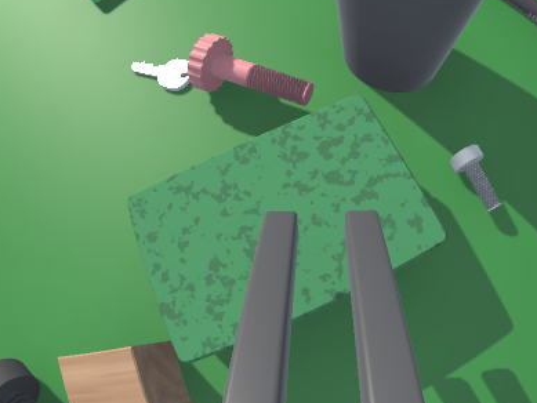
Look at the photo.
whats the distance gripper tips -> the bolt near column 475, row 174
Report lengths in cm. About 8.4 centimeters
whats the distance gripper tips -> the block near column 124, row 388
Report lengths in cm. About 8.9 centimeters
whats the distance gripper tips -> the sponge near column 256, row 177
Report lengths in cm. About 3.5 centimeters
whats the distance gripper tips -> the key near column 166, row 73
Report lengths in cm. About 13.6 centimeters
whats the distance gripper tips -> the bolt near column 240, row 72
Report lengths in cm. About 9.2 centimeters
